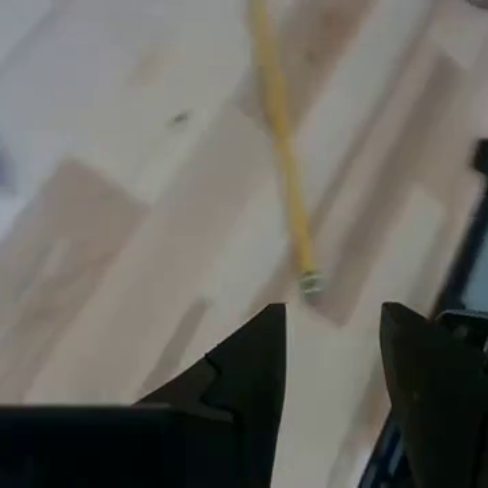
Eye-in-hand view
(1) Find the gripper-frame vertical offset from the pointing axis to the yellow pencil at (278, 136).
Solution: Shift 28 millimetres up.
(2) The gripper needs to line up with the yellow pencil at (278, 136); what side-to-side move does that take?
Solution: Looks like 22 millimetres to the left.
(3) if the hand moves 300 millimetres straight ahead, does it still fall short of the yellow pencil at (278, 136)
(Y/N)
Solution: N
